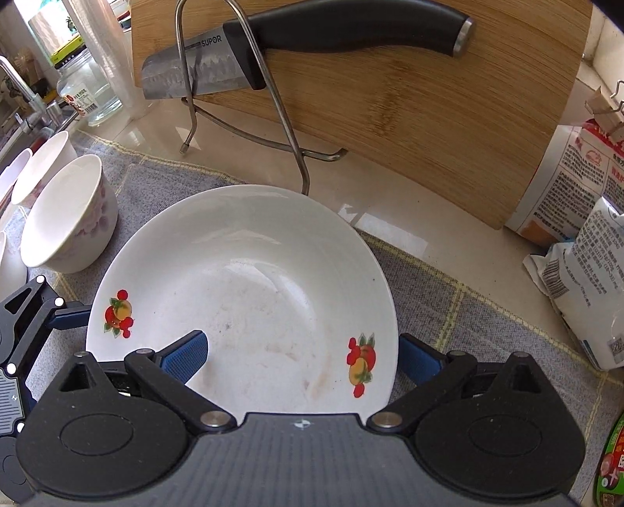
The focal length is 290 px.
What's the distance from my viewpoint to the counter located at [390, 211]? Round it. Roughly 19 cm from the viewpoint.
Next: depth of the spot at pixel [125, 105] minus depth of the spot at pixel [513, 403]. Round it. 24 cm behind.
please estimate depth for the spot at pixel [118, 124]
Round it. Estimated at 31 cm.
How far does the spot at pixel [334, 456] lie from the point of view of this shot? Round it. It's 5 cm away.
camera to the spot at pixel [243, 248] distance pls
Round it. It's 18 cm away.
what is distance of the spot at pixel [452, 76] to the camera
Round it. 9 cm, roughly.
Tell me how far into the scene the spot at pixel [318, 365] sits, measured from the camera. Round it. Somewhere near 15 cm.
